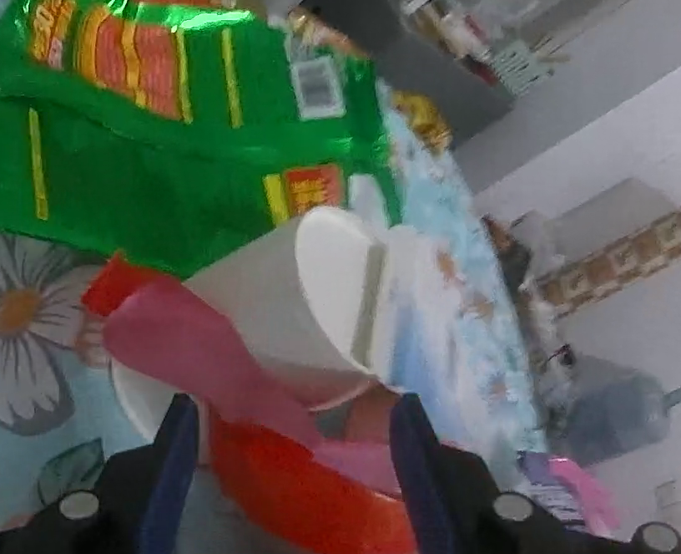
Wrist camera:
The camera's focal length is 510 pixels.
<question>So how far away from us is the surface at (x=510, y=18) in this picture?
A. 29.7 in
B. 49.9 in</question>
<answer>B</answer>
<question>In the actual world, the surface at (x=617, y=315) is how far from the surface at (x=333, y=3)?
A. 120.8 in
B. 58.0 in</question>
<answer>B</answer>
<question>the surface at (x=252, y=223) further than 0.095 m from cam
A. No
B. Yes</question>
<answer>B</answer>
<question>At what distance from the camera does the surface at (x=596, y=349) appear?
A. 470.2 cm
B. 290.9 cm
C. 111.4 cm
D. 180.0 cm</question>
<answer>D</answer>
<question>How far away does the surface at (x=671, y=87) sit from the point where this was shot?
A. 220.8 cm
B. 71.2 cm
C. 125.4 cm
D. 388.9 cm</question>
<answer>C</answer>
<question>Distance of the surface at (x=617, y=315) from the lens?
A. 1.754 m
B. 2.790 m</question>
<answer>A</answer>
